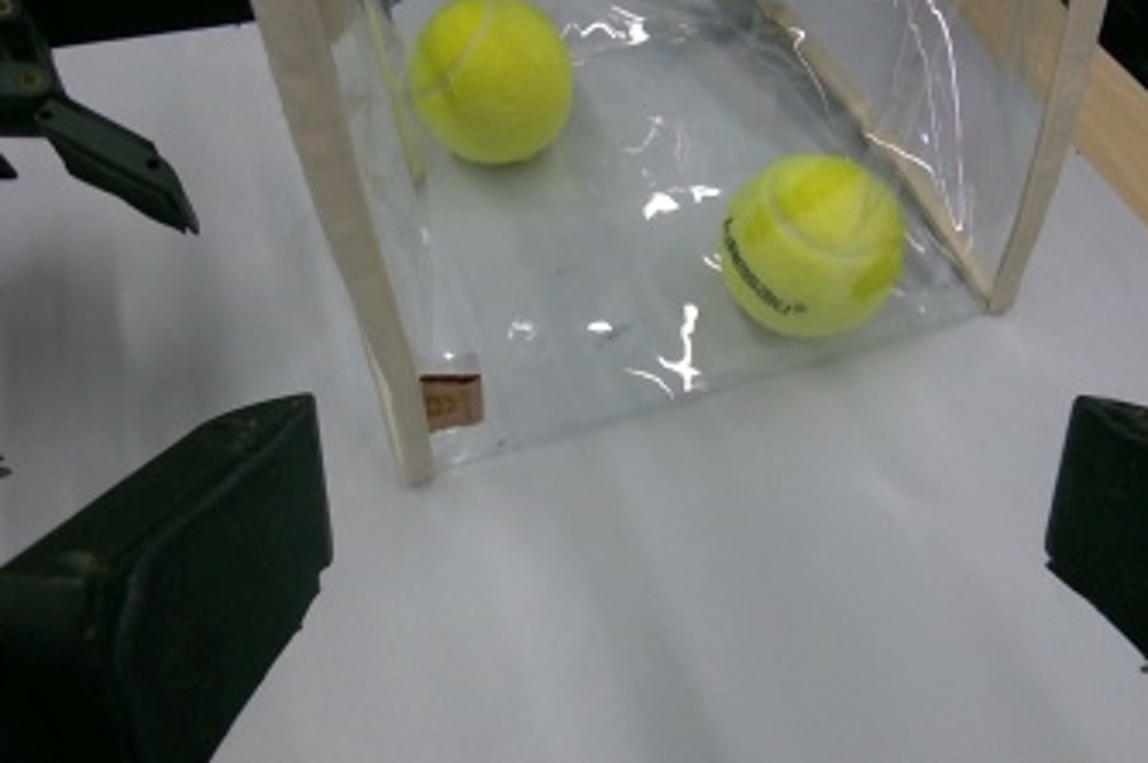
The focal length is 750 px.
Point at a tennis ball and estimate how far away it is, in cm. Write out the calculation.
Position in the image: (816, 218)
Edges: (723, 245), (902, 245)
Size in pixels = 902 - 723 = 179 px
Real size ≈ 6.2 cm
Depth = focal length * real size / size in pixels = 750 * 6.2 / 179 = 26.0 cm
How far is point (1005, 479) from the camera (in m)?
0.270
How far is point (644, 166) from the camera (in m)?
0.343
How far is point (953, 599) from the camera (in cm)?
24.7
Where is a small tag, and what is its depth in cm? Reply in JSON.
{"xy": [451, 390], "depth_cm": 21.8}
